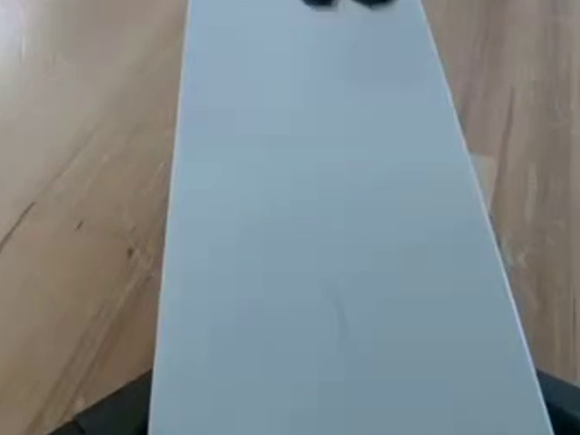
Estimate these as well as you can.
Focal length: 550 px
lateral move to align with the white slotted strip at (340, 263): 0.003 meters to the left
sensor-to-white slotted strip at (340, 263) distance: 0.087 meters
